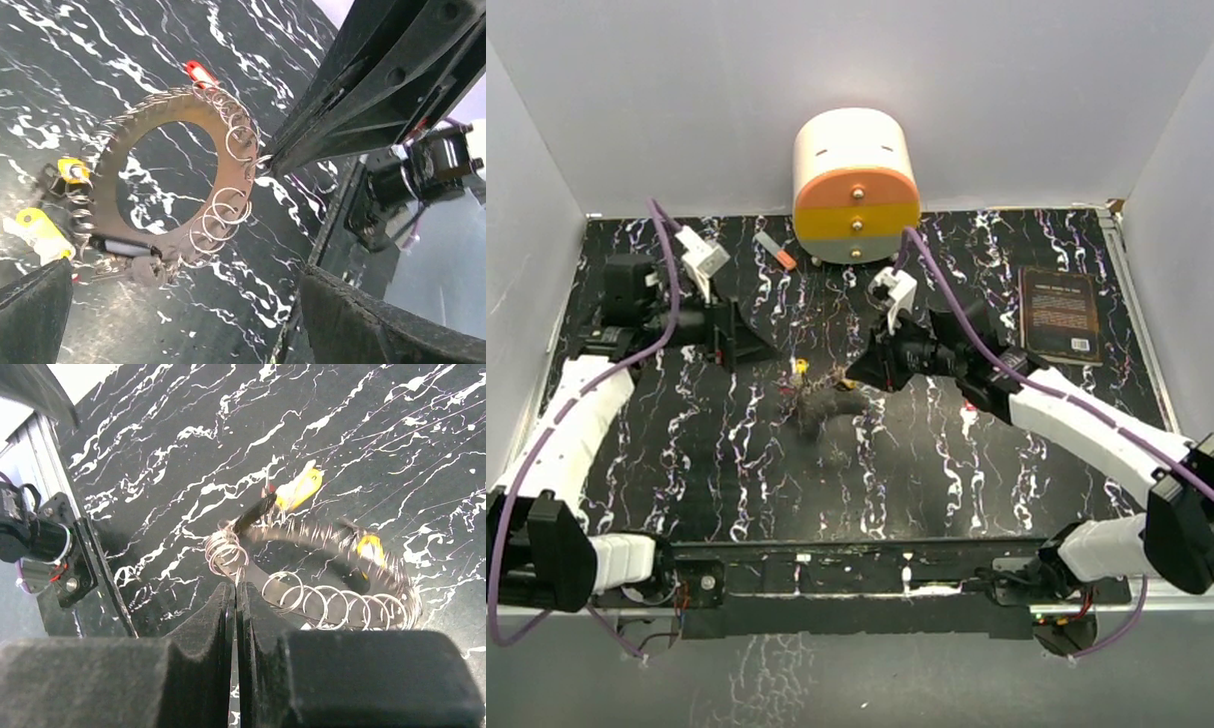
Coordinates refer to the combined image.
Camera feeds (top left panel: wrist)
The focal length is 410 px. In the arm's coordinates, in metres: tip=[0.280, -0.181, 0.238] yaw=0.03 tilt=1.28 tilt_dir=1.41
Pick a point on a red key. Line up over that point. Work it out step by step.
Red key: at (200, 72)
Where the gripper would land: (41, 322)
Gap right in the picture ≈ 0.145 m
Gap up in the picture ≈ 0.300 m
Picture right, in the arm's axes = (cos(yaw), sin(yaw)) = (cos(0.03), sin(0.03)) = (1.000, 0.030)
Picture up, in the arm's axes = (-sin(yaw), cos(yaw)) = (-0.030, 1.000)
Move = gap right · picture right + gap up · picture up = 0.145 · (1.000, 0.030) + 0.300 · (-0.030, 1.000) = (0.136, 0.304) m
Goal = tip + move = (0.280, -0.181) + (0.136, 0.304) = (0.416, 0.123) m
Distance to move = √(0.136² + 0.304²) = 0.333 m
Lined up before moving (within 0.02 m)? 0.333 ≥ 0.02, so no
